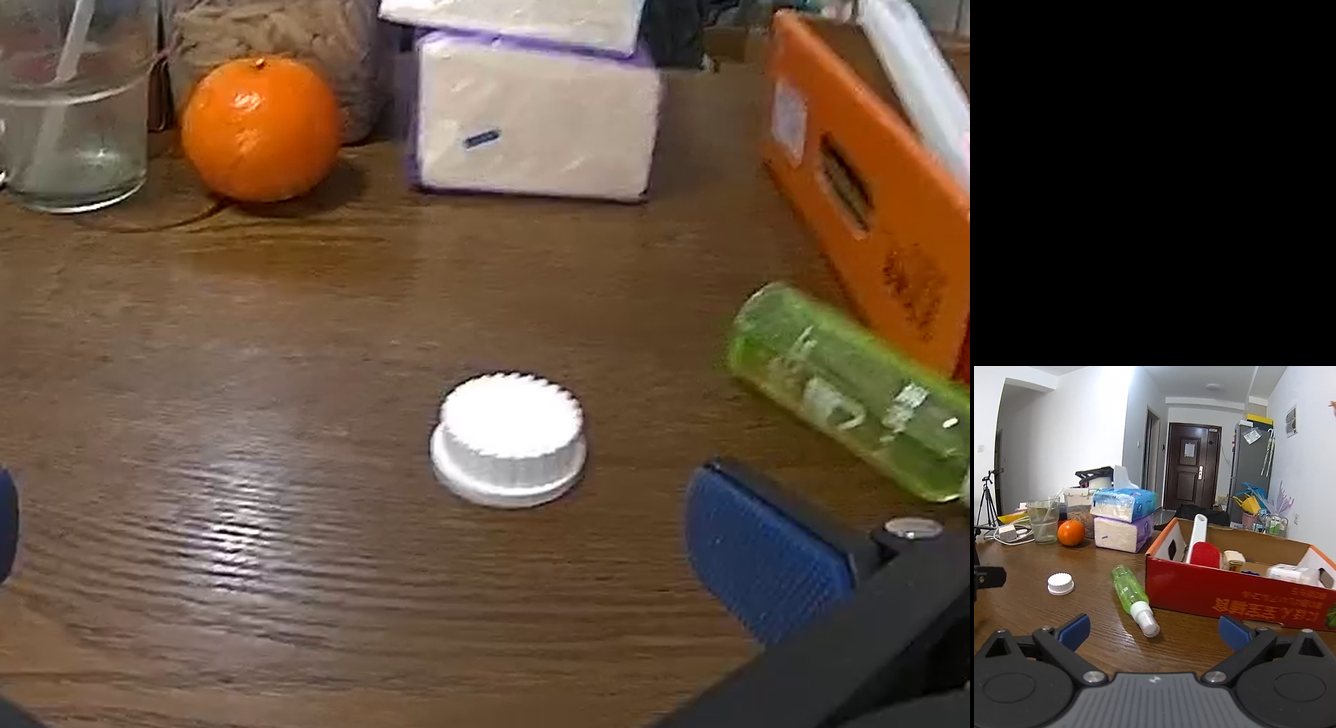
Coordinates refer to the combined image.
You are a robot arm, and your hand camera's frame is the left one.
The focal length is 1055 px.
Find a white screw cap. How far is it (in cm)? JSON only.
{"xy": [508, 441], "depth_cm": 27.0}
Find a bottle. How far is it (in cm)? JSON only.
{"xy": [866, 397], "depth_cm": 26.7}
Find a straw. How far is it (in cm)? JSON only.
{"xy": [85, 1], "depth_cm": 38.5}
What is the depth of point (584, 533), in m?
0.26
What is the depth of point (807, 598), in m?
0.10
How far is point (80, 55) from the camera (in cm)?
39.6
